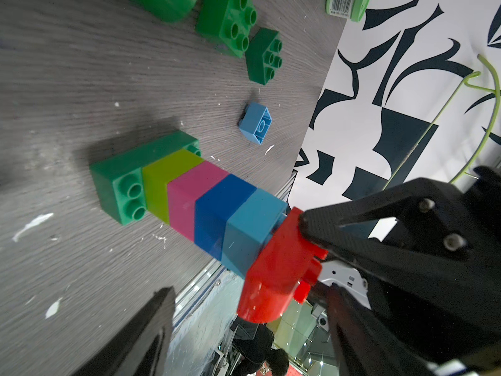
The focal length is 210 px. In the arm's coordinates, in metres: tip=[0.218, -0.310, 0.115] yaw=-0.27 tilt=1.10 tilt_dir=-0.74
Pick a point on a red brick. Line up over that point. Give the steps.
Red brick: pixel (278, 270)
Going straight down, the gripper lands at: (248, 299)
Error right in the picture ≈ 0.012 m
Error up in the picture ≈ 0.016 m
Picture right, in the arm's axes = (cos(yaw), sin(yaw)) = (cos(-0.27), sin(-0.27)) = (0.964, -0.267)
Picture up, in the arm's axes = (-sin(yaw), cos(yaw)) = (0.267, 0.964)
Move = error right * picture right + error up * picture up = 0.012 * (0.964, -0.267) + 0.016 * (0.267, 0.964) = (0.016, 0.012) m
Target = tip + move = (0.218, -0.310) + (0.016, 0.012) = (0.234, -0.298) m
Distance to move = sqrt(0.016^2 + 0.012^2) = 0.02000 m
Lined up to begin with (within 0.02 m)? 0.02000 >= 0.02, so no
